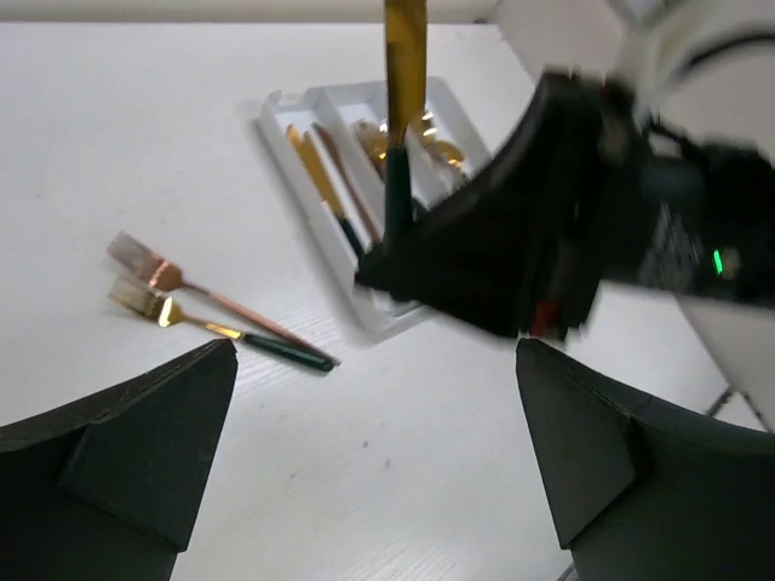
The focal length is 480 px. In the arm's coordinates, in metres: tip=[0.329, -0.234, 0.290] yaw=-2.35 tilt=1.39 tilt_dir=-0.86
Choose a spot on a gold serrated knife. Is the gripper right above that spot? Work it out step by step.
Gold serrated knife: at (400, 206)
Where the gripper would land: (232, 466)
Gap right in the picture ≈ 0.020 m
Gap up in the picture ≈ 0.078 m
Picture right, in the arm's axes = (cos(yaw), sin(yaw)) = (cos(-2.35), sin(-2.35)) = (-0.703, -0.711)
Picture up, in the arm's axes = (-sin(yaw), cos(yaw)) = (0.711, -0.703)
Move = gap right · picture right + gap up · picture up = 0.020 · (-0.703, -0.711) + 0.078 · (0.711, -0.703) = (0.041, -0.069) m
Goal = tip + move = (0.329, -0.234) + (0.041, -0.069) = (0.370, -0.303) m
Distance to move = √(0.041² + (-0.069)²) = 0.080 m
Lined up (within 0.02 m)? 0.080 ≥ 0.02, so no
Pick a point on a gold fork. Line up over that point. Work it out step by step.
Gold fork: at (130, 293)
Where the gripper would land: (232, 466)
Gap right in the picture ≈ -0.102 m
Gap up in the picture ≈ 0.127 m
Picture right, in the arm's axes = (cos(yaw), sin(yaw)) = (cos(-2.35), sin(-2.35)) = (-0.703, -0.711)
Picture up, in the arm's axes = (-sin(yaw), cos(yaw)) = (0.711, -0.703)
Move = gap right · picture right + gap up · picture up = -0.102 · (-0.703, -0.711) + 0.127 · (0.711, -0.703) = (0.162, -0.017) m
Goal = tip + move = (0.329, -0.234) + (0.162, -0.017) = (0.491, -0.251) m
Distance to move = √(0.162² + (-0.017)²) = 0.163 m
Lined up already (within 0.02 m)? 0.163 ≥ 0.02, so no
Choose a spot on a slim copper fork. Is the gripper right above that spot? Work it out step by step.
Slim copper fork: at (160, 272)
Where the gripper would land: (232, 466)
Gap right in the picture ≈ -0.084 m
Gap up in the picture ≈ 0.150 m
Picture right, in the arm's axes = (cos(yaw), sin(yaw)) = (cos(-2.35), sin(-2.35)) = (-0.703, -0.711)
Picture up, in the arm's axes = (-sin(yaw), cos(yaw)) = (0.711, -0.703)
Move = gap right · picture right + gap up · picture up = -0.084 · (-0.703, -0.711) + 0.150 · (0.711, -0.703) = (0.166, -0.046) m
Goal = tip + move = (0.329, -0.234) + (0.166, -0.046) = (0.495, -0.280) m
Distance to move = √(0.166² + (-0.046)²) = 0.172 m
Lined up (within 0.02 m)? 0.172 ≥ 0.02, so no
